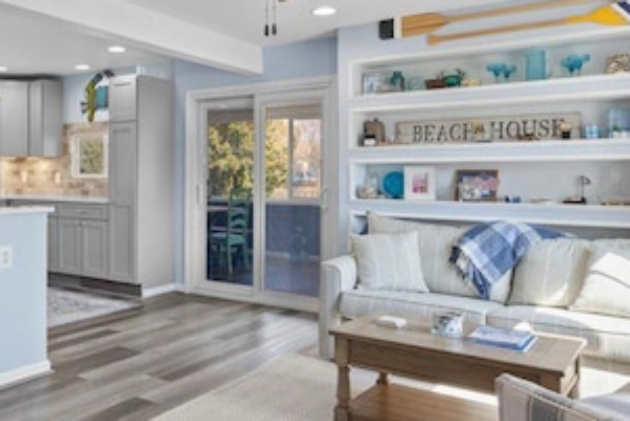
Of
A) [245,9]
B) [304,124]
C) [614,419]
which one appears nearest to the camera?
[614,419]

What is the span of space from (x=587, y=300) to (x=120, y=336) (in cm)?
309

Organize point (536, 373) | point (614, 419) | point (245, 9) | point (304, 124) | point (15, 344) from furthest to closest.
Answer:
point (304, 124) → point (245, 9) → point (15, 344) → point (536, 373) → point (614, 419)

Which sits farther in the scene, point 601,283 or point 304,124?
point 304,124

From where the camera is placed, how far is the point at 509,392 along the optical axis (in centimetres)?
212

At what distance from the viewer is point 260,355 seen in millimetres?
4441

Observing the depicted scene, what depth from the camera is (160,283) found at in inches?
251

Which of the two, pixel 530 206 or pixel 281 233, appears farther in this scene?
pixel 281 233

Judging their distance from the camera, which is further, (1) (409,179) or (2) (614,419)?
(1) (409,179)

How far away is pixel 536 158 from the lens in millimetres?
4794

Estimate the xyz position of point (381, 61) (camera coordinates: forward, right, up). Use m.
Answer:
(5.26, 0.51, 1.22)

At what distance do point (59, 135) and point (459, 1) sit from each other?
490 centimetres

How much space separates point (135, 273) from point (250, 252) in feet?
3.85

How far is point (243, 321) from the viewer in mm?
5389

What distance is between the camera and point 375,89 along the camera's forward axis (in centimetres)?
536

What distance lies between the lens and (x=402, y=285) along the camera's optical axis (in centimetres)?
447

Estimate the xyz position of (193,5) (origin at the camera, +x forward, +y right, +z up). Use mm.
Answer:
(4336, -876, 1481)

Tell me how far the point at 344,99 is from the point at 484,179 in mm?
1240

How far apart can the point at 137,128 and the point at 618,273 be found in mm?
4109

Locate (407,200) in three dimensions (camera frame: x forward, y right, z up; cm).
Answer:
(521, 68, 10)

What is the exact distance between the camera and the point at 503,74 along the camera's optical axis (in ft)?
16.3

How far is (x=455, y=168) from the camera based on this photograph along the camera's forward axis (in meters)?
5.27

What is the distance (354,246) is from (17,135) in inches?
183
